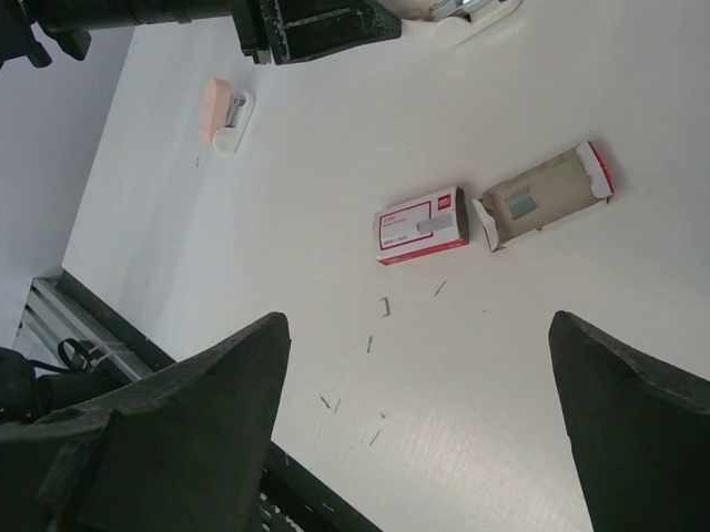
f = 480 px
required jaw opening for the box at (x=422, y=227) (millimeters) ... 39
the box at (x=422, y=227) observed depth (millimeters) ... 315
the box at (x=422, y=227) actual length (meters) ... 0.068
